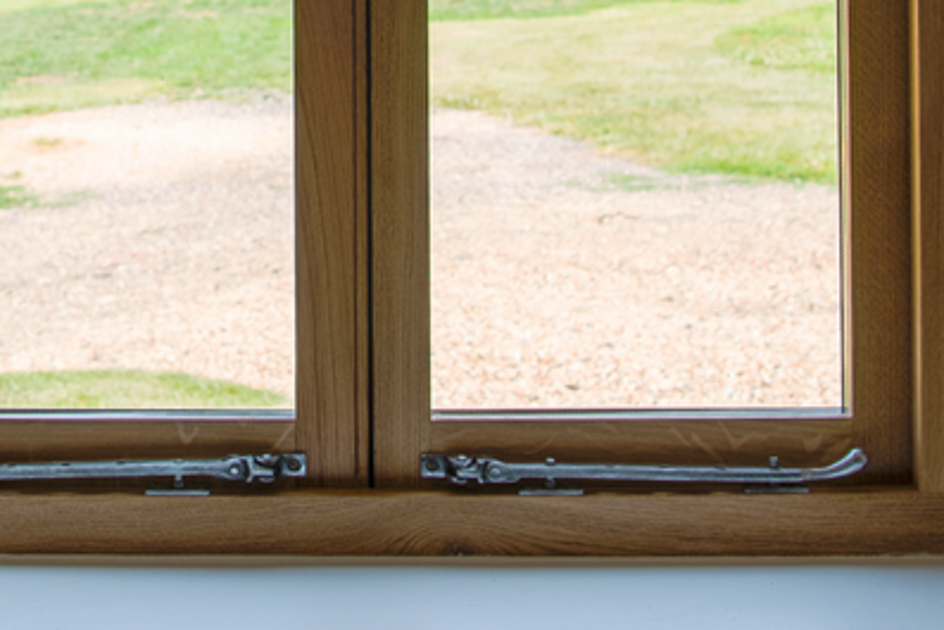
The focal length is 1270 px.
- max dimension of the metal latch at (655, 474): 30 centimeters
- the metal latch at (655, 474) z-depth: 87 centimeters
